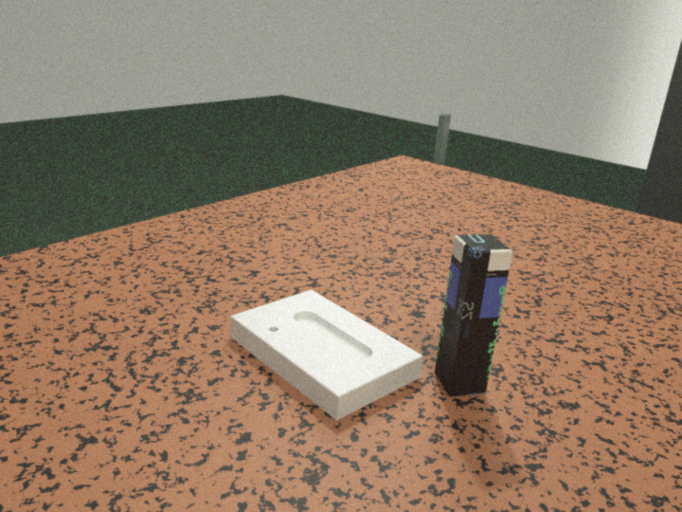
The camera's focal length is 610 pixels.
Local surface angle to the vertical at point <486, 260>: 0 deg
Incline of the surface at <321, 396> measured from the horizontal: 90 deg
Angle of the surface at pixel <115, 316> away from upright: 90 deg
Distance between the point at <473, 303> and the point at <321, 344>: 7 cm
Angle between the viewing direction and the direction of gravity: 67 deg
